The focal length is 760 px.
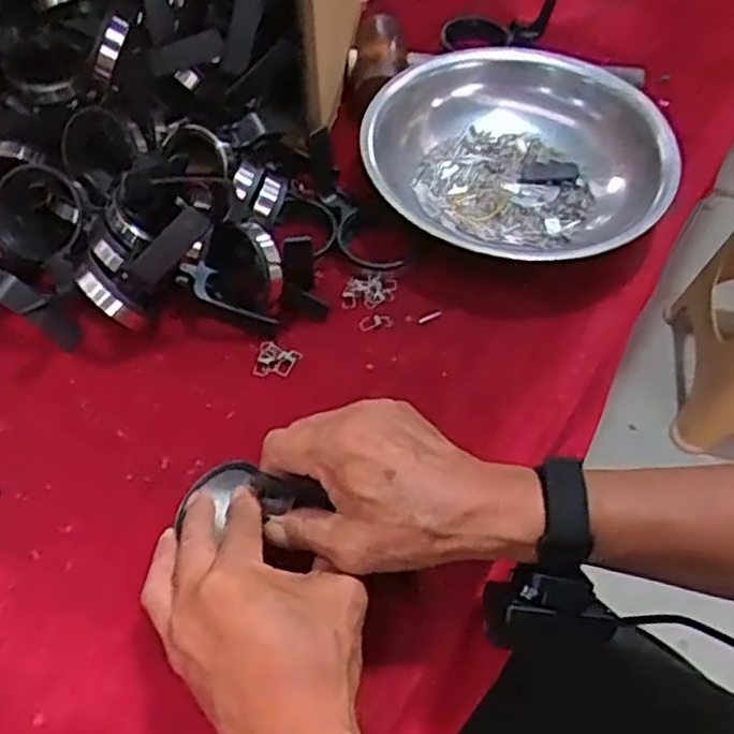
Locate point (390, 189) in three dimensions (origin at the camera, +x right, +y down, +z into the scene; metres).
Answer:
(0.017, -0.134, 0.571)

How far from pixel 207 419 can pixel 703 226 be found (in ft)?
3.650

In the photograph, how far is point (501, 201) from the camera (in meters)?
0.618

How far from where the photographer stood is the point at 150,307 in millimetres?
557

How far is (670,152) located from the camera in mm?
576

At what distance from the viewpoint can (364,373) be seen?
1.826ft

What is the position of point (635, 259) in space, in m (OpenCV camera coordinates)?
(0.204, -0.082, 0.577)

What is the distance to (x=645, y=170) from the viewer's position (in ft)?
1.904

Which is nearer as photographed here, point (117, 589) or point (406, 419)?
point (406, 419)

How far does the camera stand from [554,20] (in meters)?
0.675

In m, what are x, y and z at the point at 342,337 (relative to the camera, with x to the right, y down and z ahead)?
(-0.018, -0.022, 0.565)

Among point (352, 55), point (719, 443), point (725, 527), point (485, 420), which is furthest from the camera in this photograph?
point (719, 443)

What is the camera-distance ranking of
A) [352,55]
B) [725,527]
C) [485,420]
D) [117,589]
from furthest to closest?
[352,55] > [485,420] > [117,589] > [725,527]

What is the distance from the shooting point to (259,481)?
0.446 meters

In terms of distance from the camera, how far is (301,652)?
367 millimetres

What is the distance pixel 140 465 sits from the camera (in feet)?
1.677

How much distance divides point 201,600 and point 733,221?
135.8cm

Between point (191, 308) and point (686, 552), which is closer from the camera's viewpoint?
point (686, 552)

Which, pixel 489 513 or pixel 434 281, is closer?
pixel 489 513

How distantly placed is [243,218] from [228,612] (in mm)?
287

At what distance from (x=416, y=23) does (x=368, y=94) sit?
6.35 inches

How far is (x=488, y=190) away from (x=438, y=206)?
0.045m

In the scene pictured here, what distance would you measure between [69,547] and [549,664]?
336 mm
